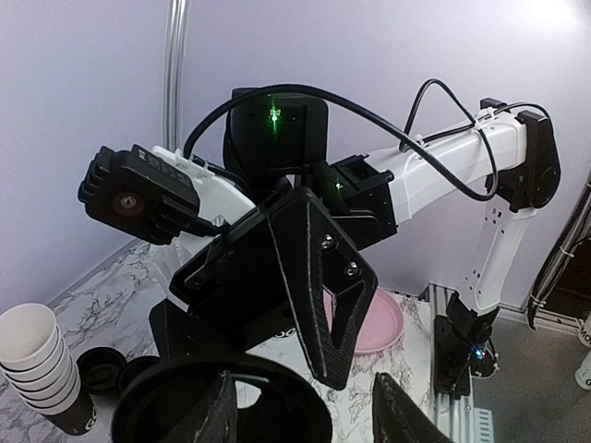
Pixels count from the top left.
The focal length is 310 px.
sensor-to-point <307, 160> distance - 0.23 m.
sensor-to-point <283, 167> distance - 0.22 m.
sensor-to-point <192, 83> distance - 0.69 m.
sensor-to-point <452, 212> distance - 0.63 m.
sensor-to-point <302, 25> distance - 0.56 m.
sensor-to-point <428, 395> distance - 0.44 m.
true distance point <452, 212> to point <192, 83> - 0.69 m.
estimated depth of point <66, 55> - 0.40 m.
